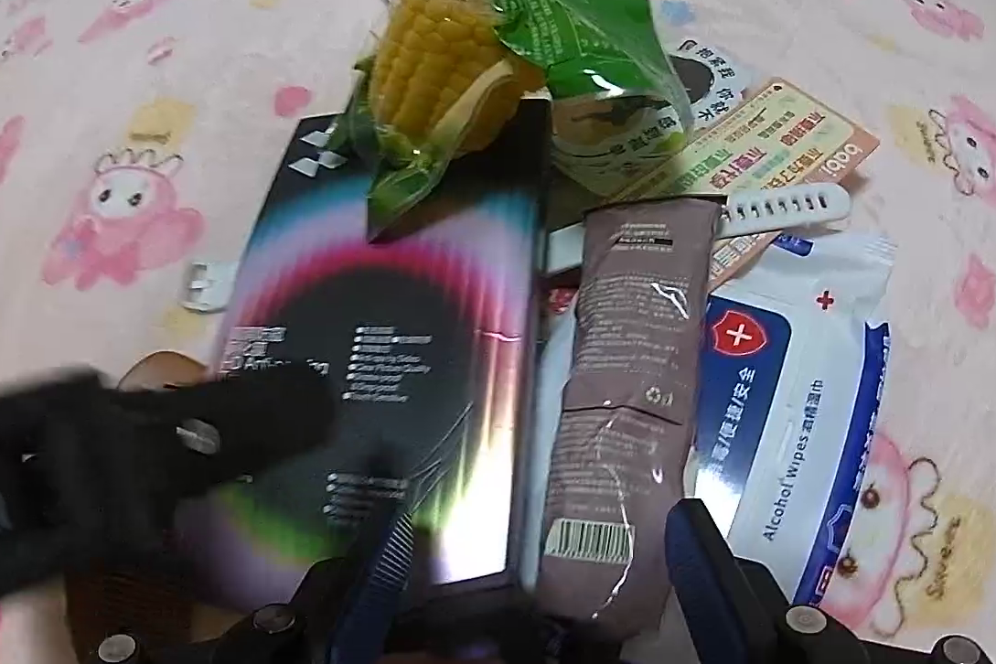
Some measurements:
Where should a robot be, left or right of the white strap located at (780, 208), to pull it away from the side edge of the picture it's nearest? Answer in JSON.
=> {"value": "left"}
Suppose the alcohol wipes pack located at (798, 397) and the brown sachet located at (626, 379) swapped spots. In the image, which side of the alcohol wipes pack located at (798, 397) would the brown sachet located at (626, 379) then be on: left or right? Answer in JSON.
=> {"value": "right"}
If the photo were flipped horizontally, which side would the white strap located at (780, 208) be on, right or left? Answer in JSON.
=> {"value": "left"}
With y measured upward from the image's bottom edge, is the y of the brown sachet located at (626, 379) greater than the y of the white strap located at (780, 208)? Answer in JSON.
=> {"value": "no"}
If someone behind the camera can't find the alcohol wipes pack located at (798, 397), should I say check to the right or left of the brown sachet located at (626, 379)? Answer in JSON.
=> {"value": "right"}
